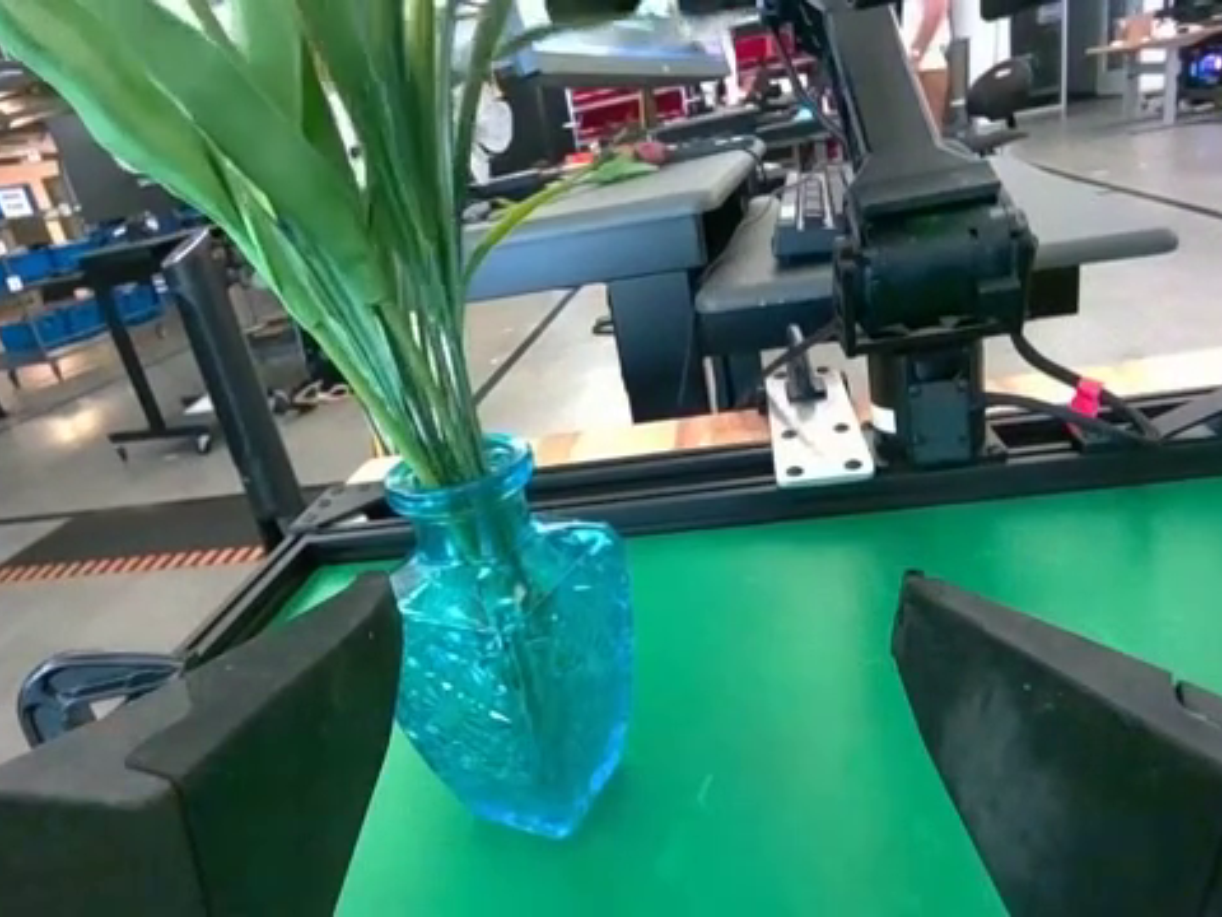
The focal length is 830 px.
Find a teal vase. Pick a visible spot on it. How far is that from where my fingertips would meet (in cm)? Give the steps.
Where the fingertips would meet: at (656, 610), depth ≈ 11.0 cm
Teal vase: at (512, 576), depth ≈ 23.9 cm
Ahead = object depth − fingertip depth = 23.9 − 11.0 = 12.9 cm
Right of the fingertips ≈ -2.9 cm
Down from the fingertips ≈ 1.3 cm
Distance = √(ahead² + right² + down²) = √(12.9² + (-2.9)² + 1.3²) = 13.3 cm
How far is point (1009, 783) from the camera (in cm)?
8.3
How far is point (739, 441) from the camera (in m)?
0.538
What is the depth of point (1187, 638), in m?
0.294
